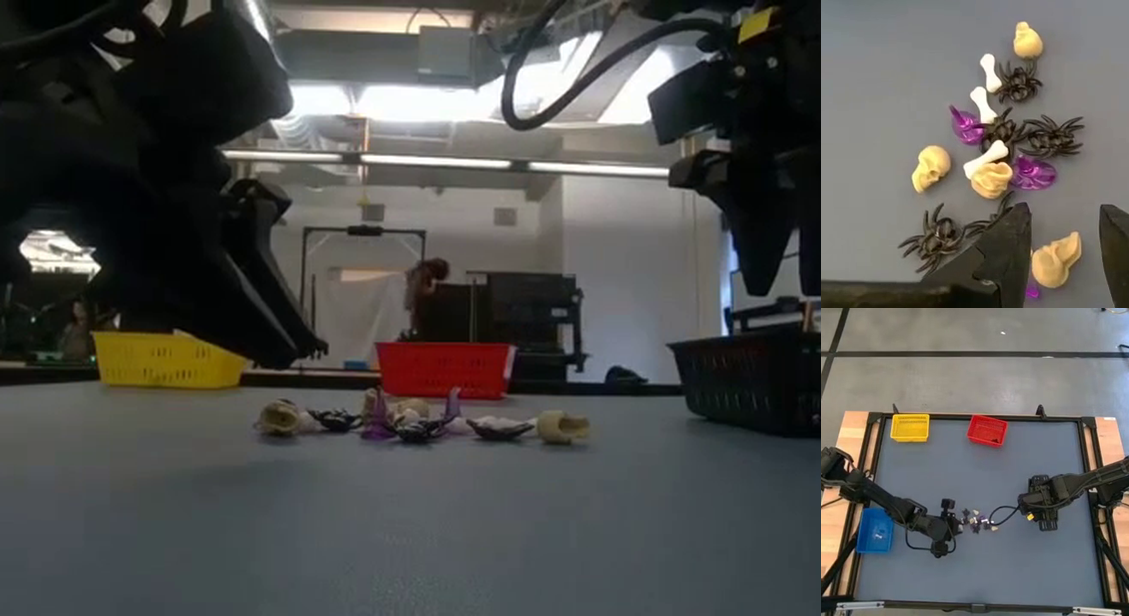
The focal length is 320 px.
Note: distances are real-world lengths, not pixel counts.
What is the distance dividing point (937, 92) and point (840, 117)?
0.225ft

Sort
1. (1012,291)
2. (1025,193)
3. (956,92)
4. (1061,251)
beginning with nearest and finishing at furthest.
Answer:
(1012,291)
(1061,251)
(1025,193)
(956,92)

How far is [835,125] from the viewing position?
22.1 centimetres

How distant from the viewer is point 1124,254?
7.6cm

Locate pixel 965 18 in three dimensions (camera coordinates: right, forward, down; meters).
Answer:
(-0.005, 0.221, -0.090)

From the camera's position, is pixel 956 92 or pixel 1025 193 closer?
pixel 1025 193

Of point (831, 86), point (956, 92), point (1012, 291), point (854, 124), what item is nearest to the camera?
point (1012, 291)

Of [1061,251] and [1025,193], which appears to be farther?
[1025,193]

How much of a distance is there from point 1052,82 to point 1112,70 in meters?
0.032

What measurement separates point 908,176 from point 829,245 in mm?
54

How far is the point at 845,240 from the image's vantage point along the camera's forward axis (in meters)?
0.177

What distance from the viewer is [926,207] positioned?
167 mm

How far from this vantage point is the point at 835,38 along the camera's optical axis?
0.265m

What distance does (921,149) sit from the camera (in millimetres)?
185

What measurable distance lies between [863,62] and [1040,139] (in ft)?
0.485

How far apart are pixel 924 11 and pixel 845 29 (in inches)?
2.67

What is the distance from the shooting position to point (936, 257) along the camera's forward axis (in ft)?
0.498

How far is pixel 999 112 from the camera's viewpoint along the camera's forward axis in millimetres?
175

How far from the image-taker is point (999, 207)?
0.150 meters

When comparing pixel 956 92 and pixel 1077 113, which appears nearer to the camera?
pixel 1077 113

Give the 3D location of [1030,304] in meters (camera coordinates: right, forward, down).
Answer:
(0.022, 0.127, 0.061)

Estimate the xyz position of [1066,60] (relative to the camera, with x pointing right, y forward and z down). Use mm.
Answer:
(51, 175, -52)

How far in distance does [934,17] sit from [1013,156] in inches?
5.14
